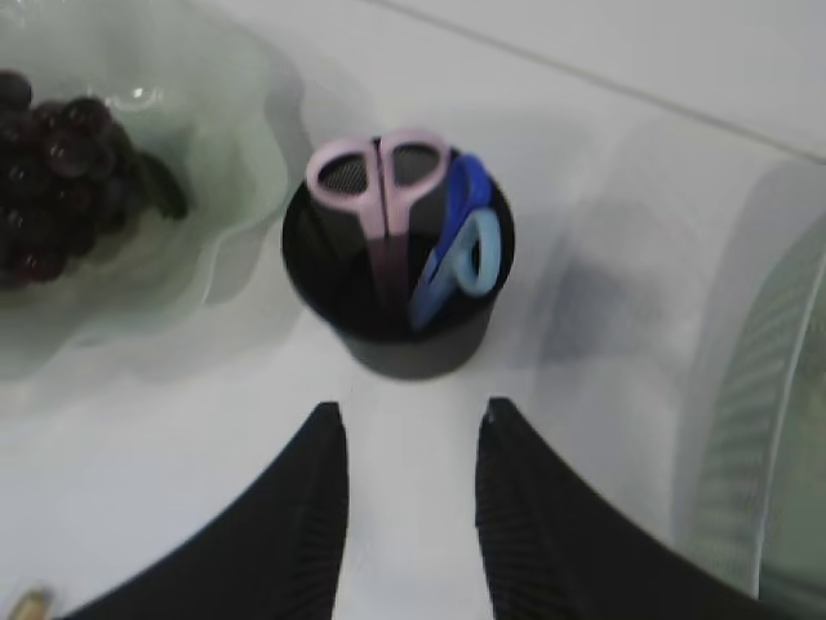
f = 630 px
Q1. Am I, at my fingertips, closer than 26 centimetres to the grape at (70,154)? Yes or no?
A1. Yes

Q2. Distance between end-effector fingertips and the scissors at (382,207)? Round it. Spell it out.
A2. Thirteen centimetres

Q3. Determine the axial distance between the fingertips and the black pen holder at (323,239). Round it. Spell it out.
A3. Fourteen centimetres

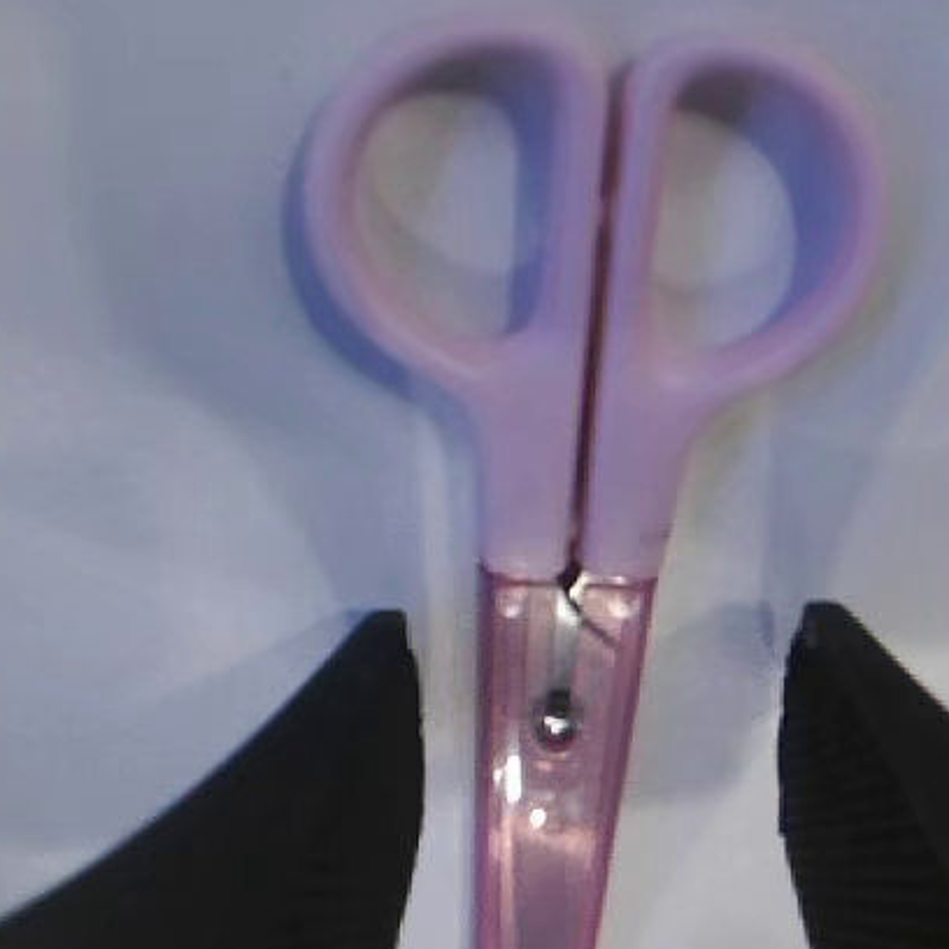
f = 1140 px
Q4. Am I, at my fingertips, closer than 5 centimetres to the scissors? Yes or no?
A4. Yes

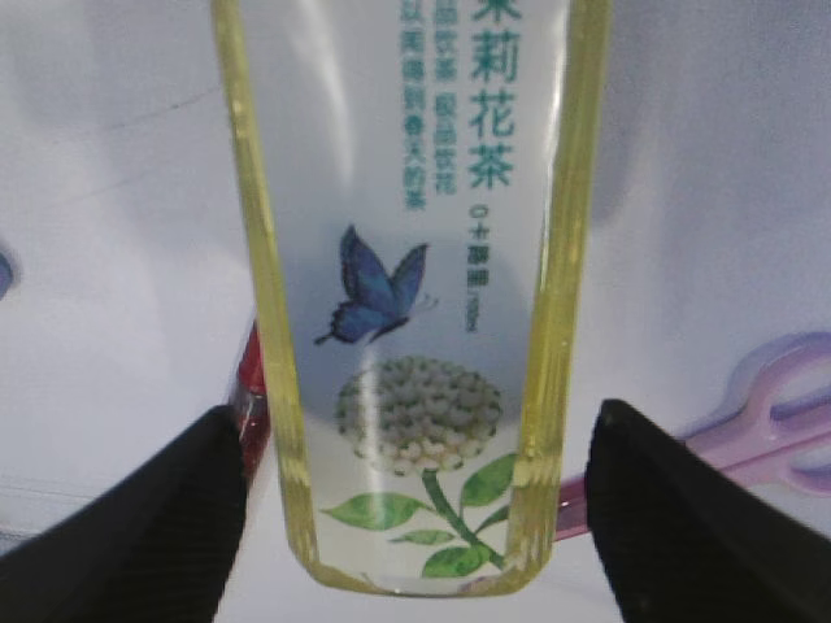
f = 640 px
Q5. Am I, at my fingertips, closer than 3 centimetres to the yellow bottle? Yes or no?
A5. No

